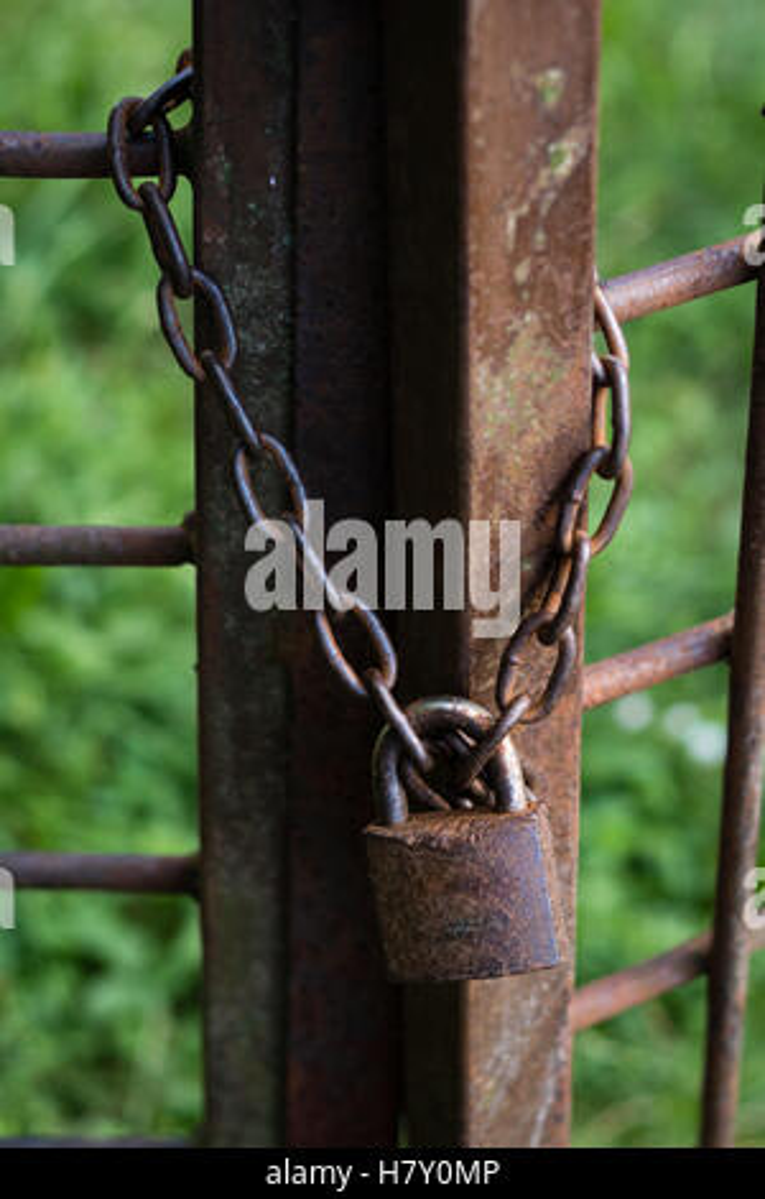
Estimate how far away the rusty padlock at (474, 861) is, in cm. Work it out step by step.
Opposite edges: (438, 697), (477, 980)
Actual size ≈ 7.5 cm
Size in pixels = √((477 − 438)² + (980 − 697)²) = 286 px
Focal length ≈ 4160 px
Depth = focal length × actual size / size in pixels = 4160 × 7.5 / 286 = 109.1 cm
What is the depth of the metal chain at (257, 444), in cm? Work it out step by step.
Opposite edges: (130, 97), (486, 805)
Actual size ≈ 20.6 cm
Size in pixels = √((486 − 130)² + (805 − 97)²) = 792 px
Depth = focal length × actual size / size in pixels = 4160 × 20.6 / 792 = 108.2 cm
